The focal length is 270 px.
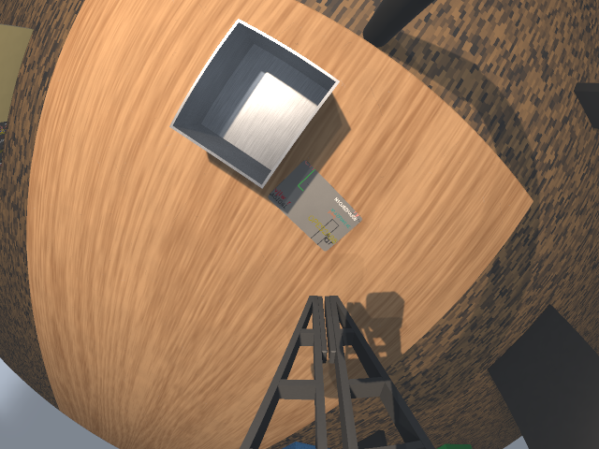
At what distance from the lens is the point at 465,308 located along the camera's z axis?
1117 mm

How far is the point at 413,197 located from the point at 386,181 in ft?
0.117

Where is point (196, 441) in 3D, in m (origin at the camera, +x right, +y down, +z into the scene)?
(-0.264, 0.553, 0.503)

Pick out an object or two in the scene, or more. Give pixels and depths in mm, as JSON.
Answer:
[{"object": "card", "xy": [314, 206], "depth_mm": 272}, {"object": "bin", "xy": [252, 102], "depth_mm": 234}]

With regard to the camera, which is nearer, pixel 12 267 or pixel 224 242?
pixel 224 242

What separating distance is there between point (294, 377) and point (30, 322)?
2.509m

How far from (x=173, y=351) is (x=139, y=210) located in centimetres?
23.2

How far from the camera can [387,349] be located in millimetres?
347

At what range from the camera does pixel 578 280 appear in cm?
107.1

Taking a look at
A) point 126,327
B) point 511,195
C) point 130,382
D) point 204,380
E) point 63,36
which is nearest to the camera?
point 511,195

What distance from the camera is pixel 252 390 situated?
1.282ft

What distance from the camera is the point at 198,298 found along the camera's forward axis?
321 millimetres

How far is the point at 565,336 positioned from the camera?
0.912 meters

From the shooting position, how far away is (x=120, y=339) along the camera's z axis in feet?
1.199

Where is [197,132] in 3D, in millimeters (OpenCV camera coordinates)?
(-87, -78, 210)

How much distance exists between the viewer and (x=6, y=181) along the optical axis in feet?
3.036

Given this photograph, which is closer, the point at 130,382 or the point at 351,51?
the point at 351,51

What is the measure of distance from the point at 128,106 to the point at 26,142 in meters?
1.408
